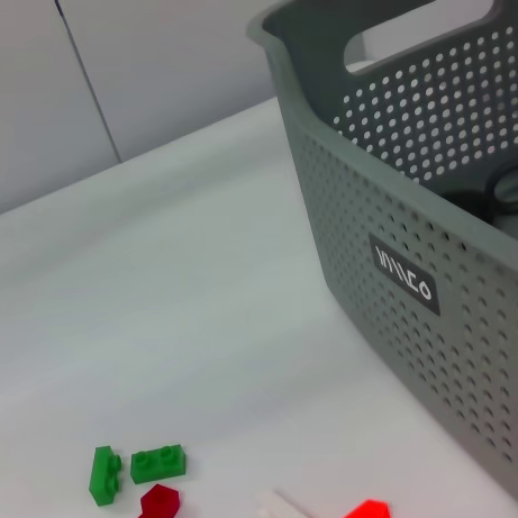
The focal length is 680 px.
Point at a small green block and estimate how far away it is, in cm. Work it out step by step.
Position in the image: (154, 465)
Endpoints: (130, 470), (185, 458)
Size in pixels = √((185 − 130)² + (470 − 458)²) = 56 px
True size ≈ 3.3 cm
Depth = focal length × true size ÷ size in pixels = 680 × 3.3 ÷ 56 = 40.1 cm
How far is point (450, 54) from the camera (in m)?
0.466
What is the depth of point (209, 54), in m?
0.801
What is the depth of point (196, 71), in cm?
80.6
